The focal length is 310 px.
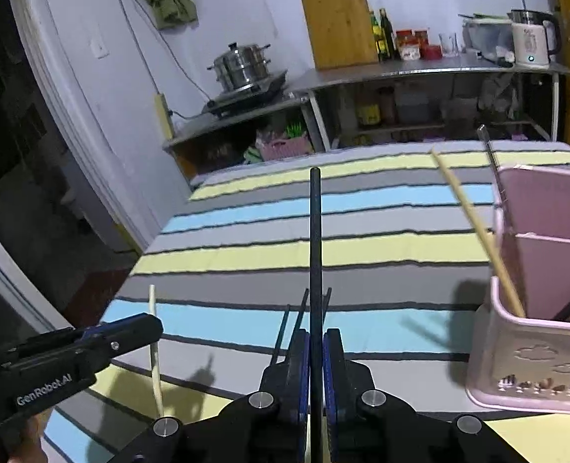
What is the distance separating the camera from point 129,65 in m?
1.151

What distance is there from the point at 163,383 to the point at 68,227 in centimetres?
332.2

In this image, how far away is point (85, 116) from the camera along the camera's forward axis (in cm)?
102.0

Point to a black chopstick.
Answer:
(314,236)

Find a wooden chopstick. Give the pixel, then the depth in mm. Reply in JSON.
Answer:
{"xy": [479, 231], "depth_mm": 126}

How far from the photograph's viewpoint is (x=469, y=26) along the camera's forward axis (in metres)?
0.959

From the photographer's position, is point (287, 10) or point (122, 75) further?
point (287, 10)

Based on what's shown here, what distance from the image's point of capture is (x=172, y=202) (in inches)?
57.67

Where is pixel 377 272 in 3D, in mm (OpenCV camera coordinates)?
(94, 41, 303)

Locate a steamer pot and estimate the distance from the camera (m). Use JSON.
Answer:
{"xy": [240, 67], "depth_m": 1.227}

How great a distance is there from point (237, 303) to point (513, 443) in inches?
12.04

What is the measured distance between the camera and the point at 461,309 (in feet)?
0.766

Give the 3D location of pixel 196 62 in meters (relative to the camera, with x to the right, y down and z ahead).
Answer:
(-0.527, -0.983, 1.534)

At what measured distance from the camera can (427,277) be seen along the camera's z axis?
27.4 centimetres

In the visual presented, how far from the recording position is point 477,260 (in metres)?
0.265

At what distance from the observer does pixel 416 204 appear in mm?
368

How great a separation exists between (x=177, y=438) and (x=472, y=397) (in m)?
0.210

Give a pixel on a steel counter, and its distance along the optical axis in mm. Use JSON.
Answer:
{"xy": [414, 72], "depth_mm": 930}

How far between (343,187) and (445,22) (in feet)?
4.315

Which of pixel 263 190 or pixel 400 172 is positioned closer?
pixel 400 172
